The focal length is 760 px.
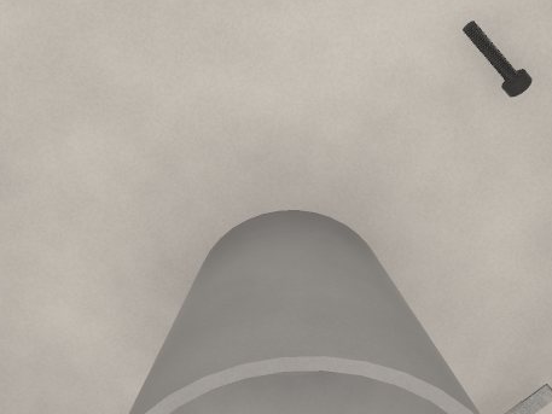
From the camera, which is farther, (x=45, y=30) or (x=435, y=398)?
(x=45, y=30)

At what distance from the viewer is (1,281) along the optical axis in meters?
0.235

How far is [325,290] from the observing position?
165 mm

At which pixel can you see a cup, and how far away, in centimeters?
[297, 321], 14.7 centimeters

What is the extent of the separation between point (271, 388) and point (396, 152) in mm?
84

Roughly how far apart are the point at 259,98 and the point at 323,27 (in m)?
0.026

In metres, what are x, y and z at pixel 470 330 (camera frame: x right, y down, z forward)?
(0.062, 0.039, 0.244)

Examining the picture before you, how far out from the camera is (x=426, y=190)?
22.5 cm

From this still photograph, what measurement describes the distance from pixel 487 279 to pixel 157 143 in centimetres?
11.0

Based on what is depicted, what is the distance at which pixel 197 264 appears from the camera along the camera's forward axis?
23.4 cm

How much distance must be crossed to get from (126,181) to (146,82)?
0.031m

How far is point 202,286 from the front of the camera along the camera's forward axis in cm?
19.1

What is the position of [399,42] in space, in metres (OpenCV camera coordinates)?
(0.034, -0.045, 0.209)

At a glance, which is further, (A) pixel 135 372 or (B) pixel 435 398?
(A) pixel 135 372

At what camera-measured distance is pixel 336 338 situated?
0.462 ft

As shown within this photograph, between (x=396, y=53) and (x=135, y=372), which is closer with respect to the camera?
(x=396, y=53)

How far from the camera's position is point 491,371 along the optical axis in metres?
0.250

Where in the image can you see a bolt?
(499, 62)

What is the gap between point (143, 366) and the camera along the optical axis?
24.8cm
